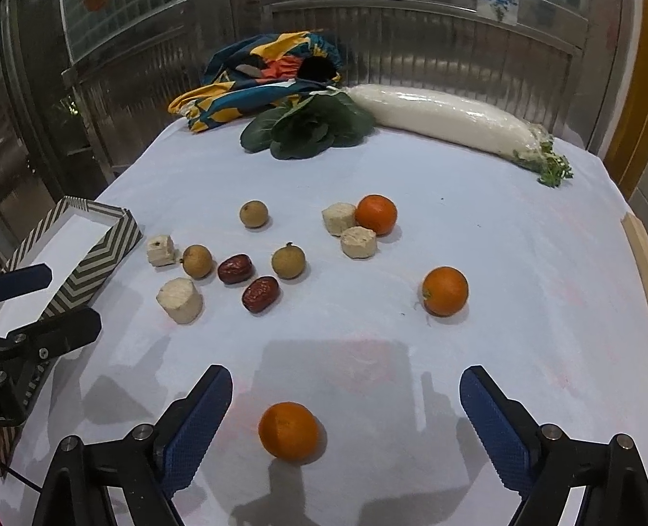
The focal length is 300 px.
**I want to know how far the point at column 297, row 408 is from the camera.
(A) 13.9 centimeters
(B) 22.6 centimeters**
A

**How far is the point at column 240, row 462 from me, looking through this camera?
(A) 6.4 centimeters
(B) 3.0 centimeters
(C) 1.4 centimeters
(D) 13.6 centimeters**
D

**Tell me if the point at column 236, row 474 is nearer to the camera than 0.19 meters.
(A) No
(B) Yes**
B

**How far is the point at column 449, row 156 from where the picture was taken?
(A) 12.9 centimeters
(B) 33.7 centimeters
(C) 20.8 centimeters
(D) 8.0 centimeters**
B

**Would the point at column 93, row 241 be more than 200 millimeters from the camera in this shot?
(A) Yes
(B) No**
A

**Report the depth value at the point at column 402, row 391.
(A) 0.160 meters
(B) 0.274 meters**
A

